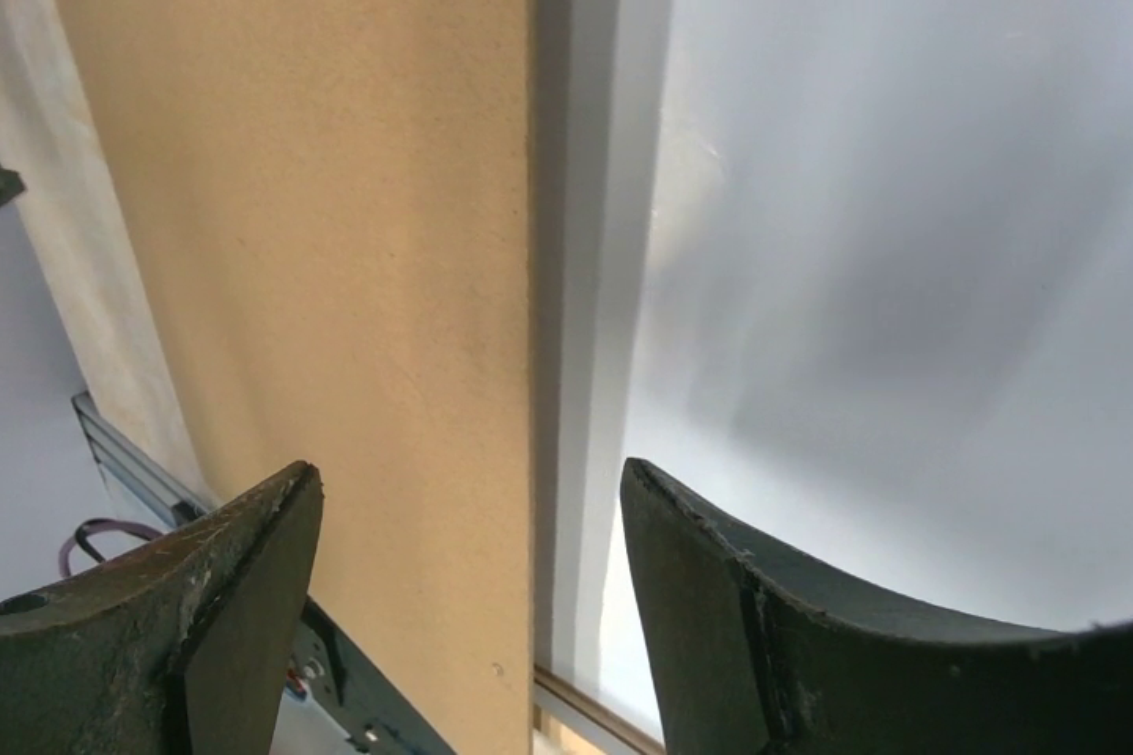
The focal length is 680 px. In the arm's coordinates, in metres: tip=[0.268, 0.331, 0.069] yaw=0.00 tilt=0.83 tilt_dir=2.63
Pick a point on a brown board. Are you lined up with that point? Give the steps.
Brown board: at (313, 125)
Going straight down, the gripper lands at: (608, 390)
Error right in the image ≈ -0.115 m
Error up in the image ≈ 0.056 m
Image right, in the arm's axes = (cos(yaw), sin(yaw)) = (cos(0.00), sin(0.00)) = (1.000, 0.000)
Image up, in the arm's axes = (-sin(yaw), cos(yaw)) = (0.000, 1.000)
Move = error right × image right + error up × image up = -0.115 × (1.000, 0.000) + 0.056 × (0.000, 1.000) = (-0.115, 0.056) m
Goal = tip + move = (0.268, 0.331) + (-0.115, 0.056) = (0.153, 0.387) m
Length of the move = √((-0.115)² + 0.056²) = 0.128 m
Lined up (within 0.02 m)? 0.128 ≥ 0.02, so no
